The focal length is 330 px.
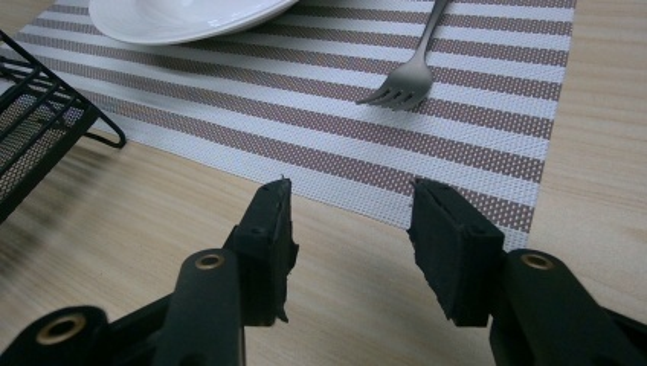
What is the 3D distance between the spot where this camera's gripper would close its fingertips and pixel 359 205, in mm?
33

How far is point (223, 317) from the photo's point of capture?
0.054m

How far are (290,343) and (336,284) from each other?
0.027 m

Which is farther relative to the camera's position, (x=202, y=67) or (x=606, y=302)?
(x=202, y=67)

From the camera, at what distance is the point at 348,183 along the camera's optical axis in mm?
151

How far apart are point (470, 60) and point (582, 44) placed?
0.052m

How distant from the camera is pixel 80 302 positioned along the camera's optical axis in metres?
0.151

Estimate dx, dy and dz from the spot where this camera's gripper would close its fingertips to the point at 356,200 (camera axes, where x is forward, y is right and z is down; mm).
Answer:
(34, 6, 1)

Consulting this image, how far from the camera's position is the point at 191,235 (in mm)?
156

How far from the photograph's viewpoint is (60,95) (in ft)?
0.585

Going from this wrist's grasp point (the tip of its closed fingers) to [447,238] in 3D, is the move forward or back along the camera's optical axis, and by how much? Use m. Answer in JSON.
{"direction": "back", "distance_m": 0.038}

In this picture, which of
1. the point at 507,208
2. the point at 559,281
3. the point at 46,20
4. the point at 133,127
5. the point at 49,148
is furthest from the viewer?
the point at 46,20

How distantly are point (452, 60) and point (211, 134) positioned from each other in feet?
0.454

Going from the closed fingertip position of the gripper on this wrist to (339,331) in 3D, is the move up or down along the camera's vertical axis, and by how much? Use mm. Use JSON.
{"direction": "down", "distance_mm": 48}

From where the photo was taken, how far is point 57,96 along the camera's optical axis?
0.164 m

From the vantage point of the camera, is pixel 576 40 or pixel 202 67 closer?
pixel 576 40

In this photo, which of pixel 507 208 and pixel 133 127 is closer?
pixel 507 208

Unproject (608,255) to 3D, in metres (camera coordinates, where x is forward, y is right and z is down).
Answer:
(0.114, 0.099, 0.025)

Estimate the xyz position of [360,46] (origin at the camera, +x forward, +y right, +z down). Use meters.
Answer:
(0.199, 0.023, -0.082)

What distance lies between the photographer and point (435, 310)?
11.7 cm

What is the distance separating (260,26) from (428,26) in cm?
11.5

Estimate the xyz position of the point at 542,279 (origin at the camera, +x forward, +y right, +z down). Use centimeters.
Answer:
(6.0, 4.0, 1.8)

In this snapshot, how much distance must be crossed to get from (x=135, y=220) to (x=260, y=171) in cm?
6.9

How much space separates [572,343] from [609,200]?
106 mm

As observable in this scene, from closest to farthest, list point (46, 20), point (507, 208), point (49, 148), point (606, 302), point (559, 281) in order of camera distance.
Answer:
point (559, 281)
point (606, 302)
point (507, 208)
point (49, 148)
point (46, 20)

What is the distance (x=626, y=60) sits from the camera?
6.02 inches

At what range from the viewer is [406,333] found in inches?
4.56
